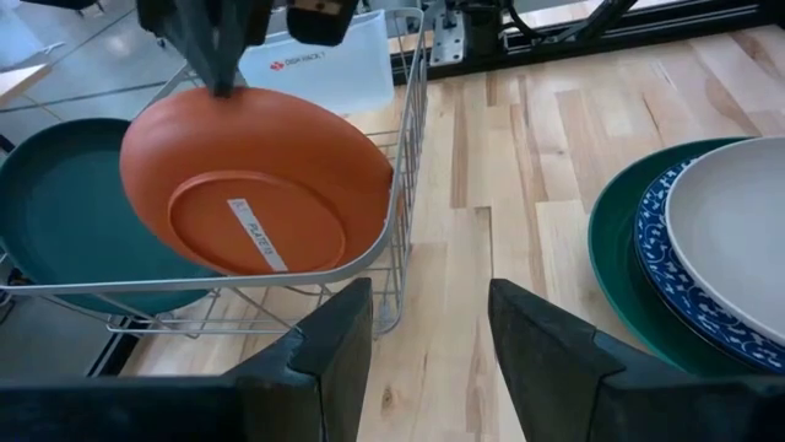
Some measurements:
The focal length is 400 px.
Q1. How far does the hand need to go straight ahead to be even with the dark green plate at (x=61, y=210)? A rough figure will do.
A1. 0.22m.

Q2. Tell me which way, left or right, the TCP should go for the dark green plate at (x=61, y=210).
A2. Left.

